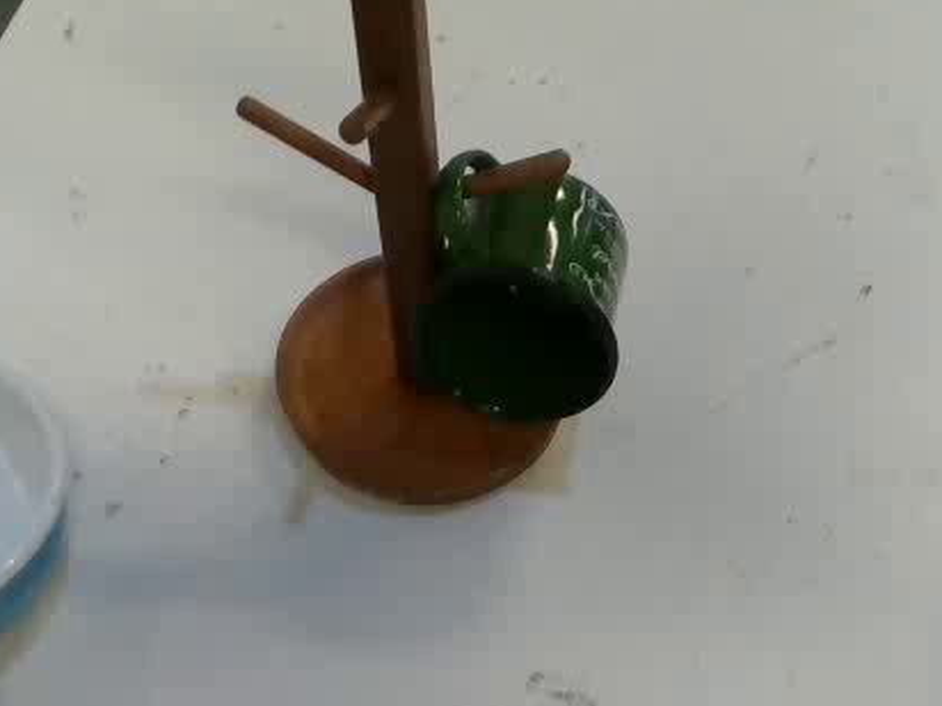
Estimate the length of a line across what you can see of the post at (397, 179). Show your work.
Physical size ≈ 2.5 cm
Edges: (373, 182), (434, 175)
Size in the image = √((434 - 373)² + (182 - 175)²) = 61 px
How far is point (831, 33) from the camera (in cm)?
83.1
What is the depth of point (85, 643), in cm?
62.9
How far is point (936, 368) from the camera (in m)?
0.707
